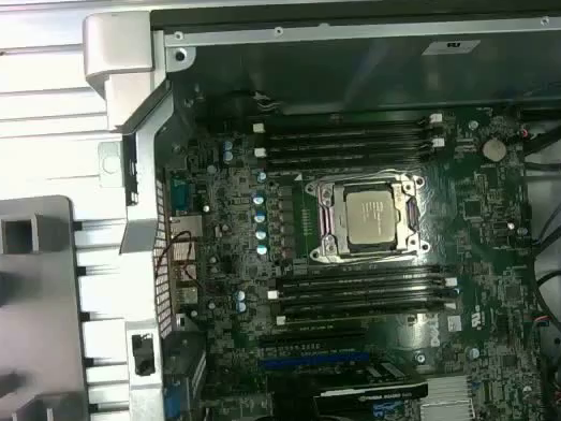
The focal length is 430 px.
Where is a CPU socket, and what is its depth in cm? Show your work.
Pixel: (367, 211)
Opposite edges: (319, 221), (419, 214)
Size in pixels = sqrt((419 - 319)**2 + (221 - 214)**2) = 100 px
Physical size ~ 8.5 cm
Depth = focal length * physical size / size in pixels = 430 * 8.5 / 100 = 36.5 cm
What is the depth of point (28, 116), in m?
0.37
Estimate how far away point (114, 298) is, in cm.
37.0
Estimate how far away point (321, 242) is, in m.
0.35
